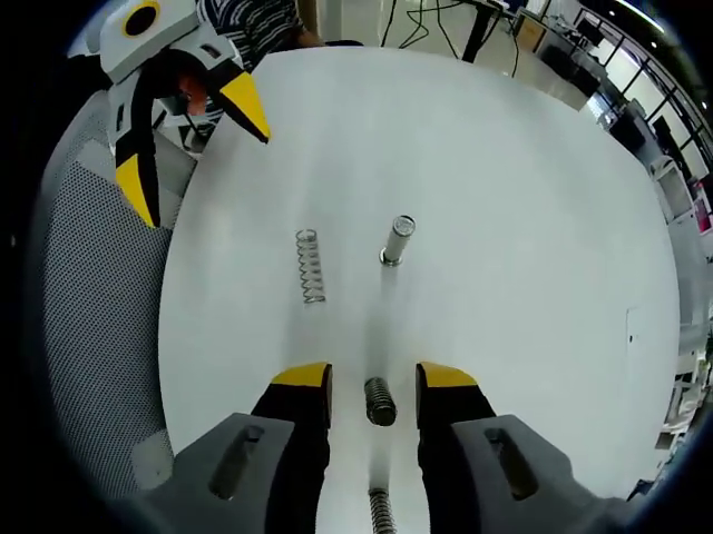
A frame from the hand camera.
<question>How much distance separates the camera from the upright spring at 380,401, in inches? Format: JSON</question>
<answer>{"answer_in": 4.2}</answer>
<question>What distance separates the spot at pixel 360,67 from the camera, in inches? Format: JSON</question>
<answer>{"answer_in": 10.0}</answer>
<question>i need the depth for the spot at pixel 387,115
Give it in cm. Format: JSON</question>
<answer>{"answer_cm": 22.0}</answer>
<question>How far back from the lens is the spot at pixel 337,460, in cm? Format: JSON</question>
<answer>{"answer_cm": 13.1}</answer>
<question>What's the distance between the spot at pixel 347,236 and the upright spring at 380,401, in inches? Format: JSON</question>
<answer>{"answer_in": 4.7}</answer>
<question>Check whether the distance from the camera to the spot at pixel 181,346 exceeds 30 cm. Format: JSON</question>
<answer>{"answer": false}</answer>
